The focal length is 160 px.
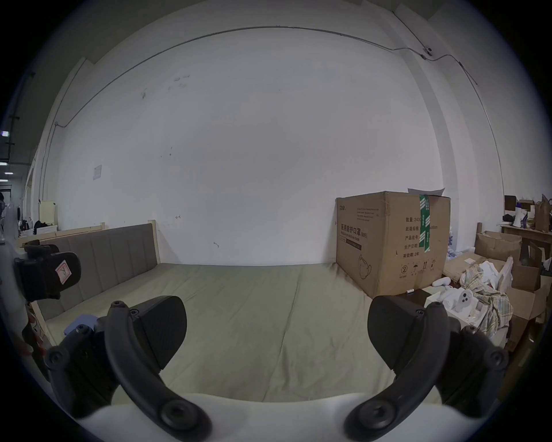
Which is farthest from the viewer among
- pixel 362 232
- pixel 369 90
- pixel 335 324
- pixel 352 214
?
pixel 369 90

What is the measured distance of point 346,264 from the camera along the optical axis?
997mm

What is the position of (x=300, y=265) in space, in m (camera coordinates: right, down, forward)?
(0.185, 0.330, 1.176)

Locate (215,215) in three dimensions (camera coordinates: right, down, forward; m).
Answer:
(-0.461, -0.048, 1.191)

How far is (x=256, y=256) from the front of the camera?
1.216 m

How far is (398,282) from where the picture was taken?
23.63 inches

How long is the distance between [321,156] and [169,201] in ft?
4.209

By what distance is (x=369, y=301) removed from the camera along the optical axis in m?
0.610

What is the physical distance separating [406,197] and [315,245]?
75.9 cm

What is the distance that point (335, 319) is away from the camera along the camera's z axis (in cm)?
52.5

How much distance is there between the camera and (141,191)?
3.815ft

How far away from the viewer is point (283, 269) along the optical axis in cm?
111.9

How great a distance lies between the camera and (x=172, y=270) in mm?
1043

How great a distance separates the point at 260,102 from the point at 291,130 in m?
0.373

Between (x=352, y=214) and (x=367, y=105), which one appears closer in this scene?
(x=352, y=214)

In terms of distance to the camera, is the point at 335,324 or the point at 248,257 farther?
the point at 248,257

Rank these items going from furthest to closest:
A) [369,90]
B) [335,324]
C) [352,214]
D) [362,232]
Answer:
[369,90] → [352,214] → [362,232] → [335,324]

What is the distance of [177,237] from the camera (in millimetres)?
1199

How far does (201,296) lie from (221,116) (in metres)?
1.325

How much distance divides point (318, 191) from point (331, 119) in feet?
2.087

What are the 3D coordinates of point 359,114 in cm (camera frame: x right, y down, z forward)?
(74.9, -95.6, 112.8)

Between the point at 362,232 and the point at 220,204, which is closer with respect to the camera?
the point at 362,232

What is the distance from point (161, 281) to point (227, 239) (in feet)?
1.877
